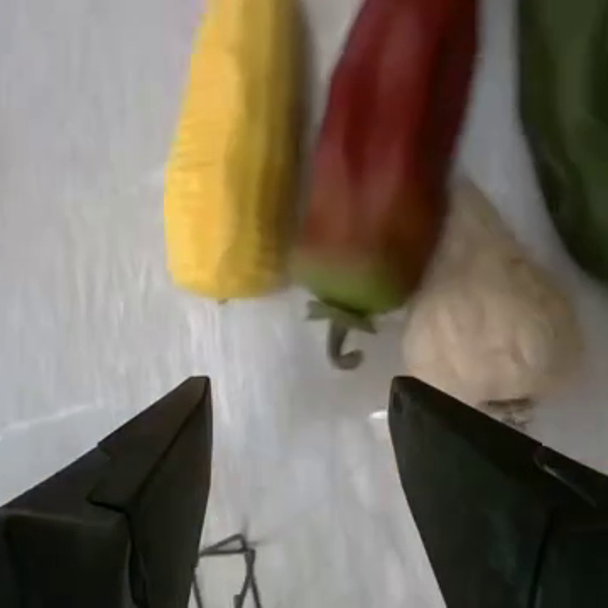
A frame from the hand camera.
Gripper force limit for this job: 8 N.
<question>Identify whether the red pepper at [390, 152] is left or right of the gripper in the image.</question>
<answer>right</answer>
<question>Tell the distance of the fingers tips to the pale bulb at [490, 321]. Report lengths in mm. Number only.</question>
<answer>70</answer>
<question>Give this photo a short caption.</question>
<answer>Gripper above assorted vegetables</answer>
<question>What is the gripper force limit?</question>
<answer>The gripper force limit is 8 N.</answer>
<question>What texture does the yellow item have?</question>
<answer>bumpy rows, like corn kernels</answer>
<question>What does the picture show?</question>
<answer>A dark two-fingered gripper faces a yellow corn cob, a red pepper with a green end, a pale garlic bulb and part of a dark green item on a whitish surface.</answer>
